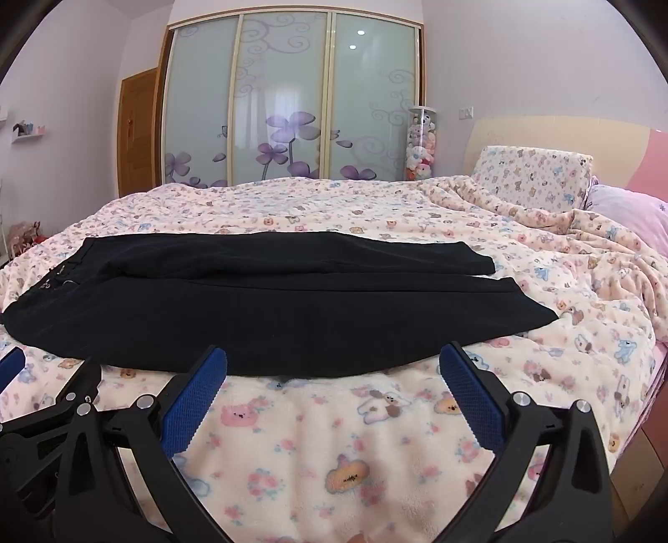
Give an estimate of the distance between the point at (535, 353) and the point at (202, 278). I need it in cm. No need to be exact. Tell me briefly. -> approx 43 cm
From the viewpoint of this shot, is the point at (268, 410) under 20 cm away? -> yep
Distance, the point at (130, 140) to the point at (522, 382)? I need it in cm. No need to be exact. Answer in a sentence. -> They're about 368 cm apart.
Now find how far the point at (268, 410) is from the point at (396, 174). I need it in cm. No need to be exact. Tell me briefly. -> Looks like 237 cm.
I want to know how far the point at (535, 353) is from the camera. I need it in cm. No need to be exact. Tell me briefly. -> Estimated at 20 cm.
